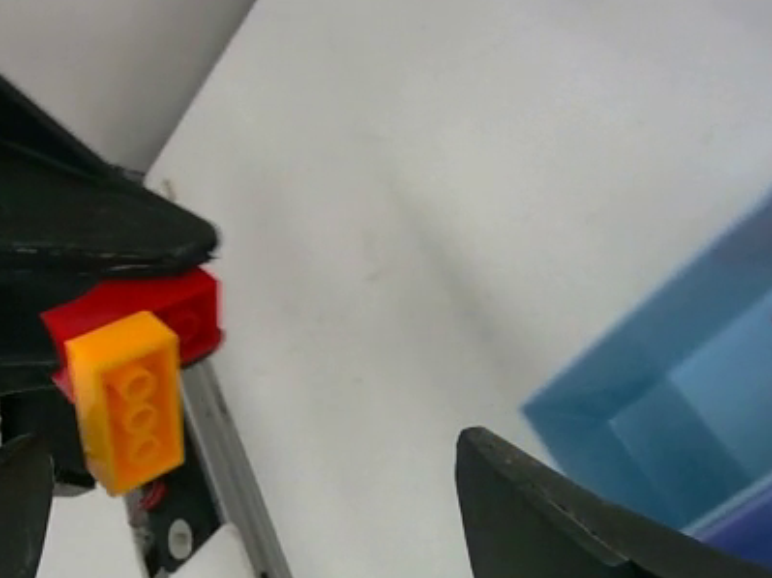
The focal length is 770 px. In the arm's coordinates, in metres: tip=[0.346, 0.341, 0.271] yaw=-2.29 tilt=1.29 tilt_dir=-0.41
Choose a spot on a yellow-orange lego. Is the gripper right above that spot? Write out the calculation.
Yellow-orange lego: at (124, 362)
Going straight down, the gripper lands at: (253, 446)
Gap right in the picture ≈ 0.004 m
Gap up in the picture ≈ 0.011 m
Picture right, in the arm's axes = (cos(yaw), sin(yaw)) = (cos(-2.29), sin(-2.29)) = (-0.659, -0.752)
Picture up, in the arm's axes = (-sin(yaw), cos(yaw)) = (0.752, -0.659)
Move = gap right × picture right + gap up × picture up = 0.004 × (-0.659, -0.752) + 0.011 × (0.752, -0.659) = (0.006, -0.010) m
Goal = tip + move = (0.346, 0.341) + (0.006, -0.010) = (0.352, 0.331) m
Distance to move = √(0.006² + (-0.010)²) = 0.012 m
Lined up (within 0.02 m)? 0.012 < 0.02, so yes
